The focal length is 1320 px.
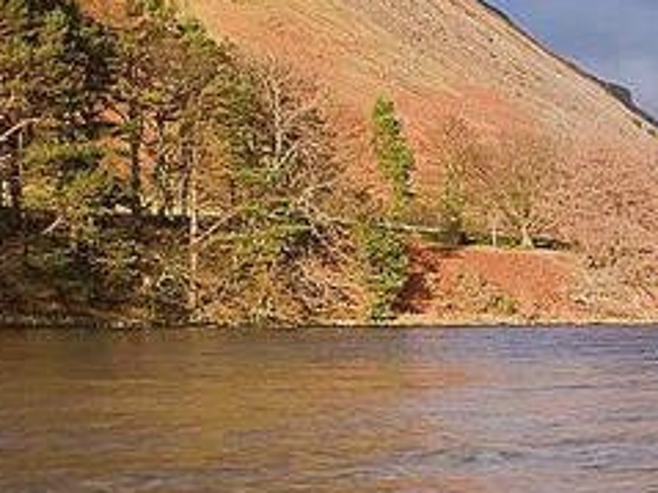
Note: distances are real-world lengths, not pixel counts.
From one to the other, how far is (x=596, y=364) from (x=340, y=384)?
20016 mm

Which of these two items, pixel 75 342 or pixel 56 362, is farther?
pixel 75 342

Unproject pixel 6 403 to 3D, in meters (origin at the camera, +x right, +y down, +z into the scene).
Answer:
(-8.67, 4.26, 37.25)

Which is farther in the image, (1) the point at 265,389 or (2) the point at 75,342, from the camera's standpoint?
(2) the point at 75,342

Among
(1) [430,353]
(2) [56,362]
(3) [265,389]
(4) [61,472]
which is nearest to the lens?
(4) [61,472]

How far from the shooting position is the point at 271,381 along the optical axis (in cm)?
4593

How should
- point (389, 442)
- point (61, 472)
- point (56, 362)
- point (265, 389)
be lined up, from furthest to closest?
point (56, 362), point (265, 389), point (389, 442), point (61, 472)

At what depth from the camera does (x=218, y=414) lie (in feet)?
115

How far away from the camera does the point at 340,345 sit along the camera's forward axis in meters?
72.0

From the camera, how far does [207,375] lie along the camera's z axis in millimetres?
48468

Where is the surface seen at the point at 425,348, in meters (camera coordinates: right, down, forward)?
(5.33, 5.59, 72.25)

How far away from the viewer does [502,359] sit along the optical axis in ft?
210

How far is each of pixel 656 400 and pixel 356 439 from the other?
49.5ft

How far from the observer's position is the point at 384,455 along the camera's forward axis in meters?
27.1

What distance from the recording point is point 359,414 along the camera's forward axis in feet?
116

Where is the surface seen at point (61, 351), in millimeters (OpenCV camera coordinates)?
(-12029, 4751, 62044)

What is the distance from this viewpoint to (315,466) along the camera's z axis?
2522 cm

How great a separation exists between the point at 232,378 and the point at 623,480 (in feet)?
82.1

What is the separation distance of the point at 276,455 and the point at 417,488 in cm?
484

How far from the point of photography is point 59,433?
3039cm

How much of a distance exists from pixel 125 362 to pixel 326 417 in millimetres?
22224

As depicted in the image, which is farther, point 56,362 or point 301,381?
point 56,362

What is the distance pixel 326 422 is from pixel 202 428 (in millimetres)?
3155
